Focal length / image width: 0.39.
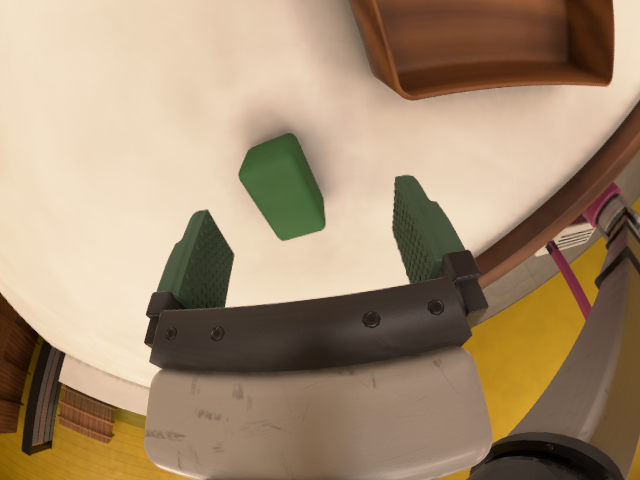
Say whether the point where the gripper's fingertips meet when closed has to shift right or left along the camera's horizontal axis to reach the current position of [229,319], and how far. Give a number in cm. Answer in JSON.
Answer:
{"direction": "left", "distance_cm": 1.8}

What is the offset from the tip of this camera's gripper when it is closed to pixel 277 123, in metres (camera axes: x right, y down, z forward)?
(-0.022, -0.071, 0.031)

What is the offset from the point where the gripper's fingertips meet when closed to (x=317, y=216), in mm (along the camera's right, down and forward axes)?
(7, -6, 45)

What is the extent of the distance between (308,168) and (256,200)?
45mm

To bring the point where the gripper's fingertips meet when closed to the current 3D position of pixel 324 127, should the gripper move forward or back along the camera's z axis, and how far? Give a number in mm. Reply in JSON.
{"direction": "forward", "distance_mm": 35}

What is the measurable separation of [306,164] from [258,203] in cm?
4.4

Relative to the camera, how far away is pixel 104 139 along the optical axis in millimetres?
147

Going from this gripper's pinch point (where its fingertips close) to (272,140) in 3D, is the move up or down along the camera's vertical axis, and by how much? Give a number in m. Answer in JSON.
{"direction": "up", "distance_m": 0.058}

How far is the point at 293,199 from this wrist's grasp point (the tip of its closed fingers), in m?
0.037

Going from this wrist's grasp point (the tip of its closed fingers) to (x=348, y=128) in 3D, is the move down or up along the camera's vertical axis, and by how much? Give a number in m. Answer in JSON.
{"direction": "up", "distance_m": 0.069}

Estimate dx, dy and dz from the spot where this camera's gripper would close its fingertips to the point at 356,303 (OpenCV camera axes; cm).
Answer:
(1.8, 2.8, -6.5)

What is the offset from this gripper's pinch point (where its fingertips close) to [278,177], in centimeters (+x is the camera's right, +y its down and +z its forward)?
(-1.7, -2.8, 1.9)

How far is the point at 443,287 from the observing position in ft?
0.208

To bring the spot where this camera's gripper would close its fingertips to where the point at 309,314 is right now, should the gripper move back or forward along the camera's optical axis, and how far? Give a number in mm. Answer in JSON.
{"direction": "back", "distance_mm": 66}

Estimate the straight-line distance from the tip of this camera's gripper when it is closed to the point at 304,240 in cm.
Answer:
12.0

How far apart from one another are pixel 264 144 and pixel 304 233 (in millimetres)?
71

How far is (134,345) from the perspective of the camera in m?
0.538

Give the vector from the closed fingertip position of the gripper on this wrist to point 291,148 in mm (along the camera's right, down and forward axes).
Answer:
(-9, -46, 17)

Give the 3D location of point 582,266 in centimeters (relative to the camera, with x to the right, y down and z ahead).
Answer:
(372.3, 37.6, 213.4)

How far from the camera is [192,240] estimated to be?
10.5 centimetres
